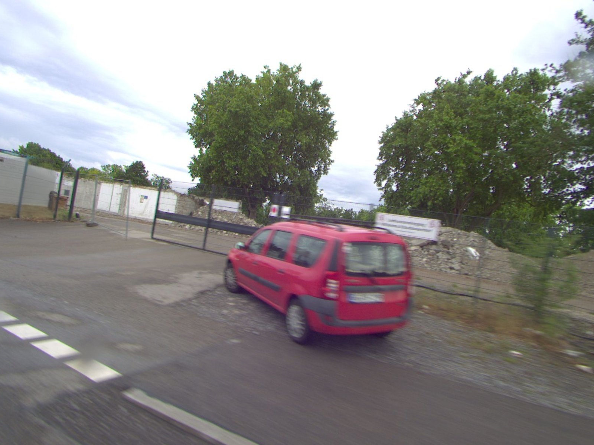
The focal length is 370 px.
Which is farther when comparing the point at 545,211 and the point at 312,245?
the point at 545,211

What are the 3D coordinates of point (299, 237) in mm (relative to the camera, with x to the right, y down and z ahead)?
(30, 209, 5445)

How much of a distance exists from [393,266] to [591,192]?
34440 millimetres

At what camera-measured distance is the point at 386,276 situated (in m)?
4.83

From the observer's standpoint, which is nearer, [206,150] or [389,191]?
[389,191]

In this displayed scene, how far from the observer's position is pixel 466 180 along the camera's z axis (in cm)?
3499

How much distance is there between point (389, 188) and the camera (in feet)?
130

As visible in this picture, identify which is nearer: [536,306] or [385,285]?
[385,285]

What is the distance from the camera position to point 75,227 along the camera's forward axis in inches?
555

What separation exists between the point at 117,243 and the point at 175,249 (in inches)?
75.1

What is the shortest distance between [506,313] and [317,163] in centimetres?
5278

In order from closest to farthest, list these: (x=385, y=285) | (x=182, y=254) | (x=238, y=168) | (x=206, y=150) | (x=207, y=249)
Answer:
(x=385, y=285), (x=182, y=254), (x=207, y=249), (x=206, y=150), (x=238, y=168)

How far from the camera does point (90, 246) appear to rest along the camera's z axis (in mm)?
10855

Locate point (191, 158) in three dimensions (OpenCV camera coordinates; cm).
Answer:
(-1426, -827, 4976)

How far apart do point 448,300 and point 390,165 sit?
1439 inches

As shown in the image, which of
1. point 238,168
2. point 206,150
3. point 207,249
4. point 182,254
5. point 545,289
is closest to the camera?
point 545,289

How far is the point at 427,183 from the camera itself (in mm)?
35377

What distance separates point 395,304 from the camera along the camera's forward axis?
4.97 m

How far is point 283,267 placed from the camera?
5499 millimetres

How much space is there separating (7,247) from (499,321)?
11893mm

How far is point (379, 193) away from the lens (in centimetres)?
4076

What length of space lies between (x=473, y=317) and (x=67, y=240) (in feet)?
38.3

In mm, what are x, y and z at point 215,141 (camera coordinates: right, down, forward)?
(-10591, -10185, 47994)
